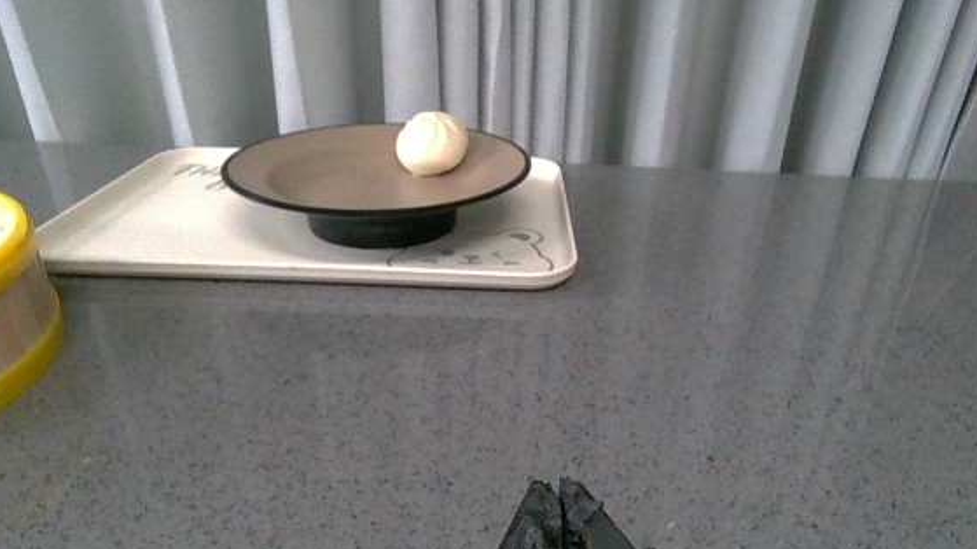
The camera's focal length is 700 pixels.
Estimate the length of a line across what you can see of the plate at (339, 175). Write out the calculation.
Actual size ≈ 19.3 cm
Edges: (229, 186), (514, 186)
Size in pixels = 514 - 229 = 285 px
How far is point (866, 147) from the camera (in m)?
0.69
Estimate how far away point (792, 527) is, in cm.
27.1
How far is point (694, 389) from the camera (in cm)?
35.5
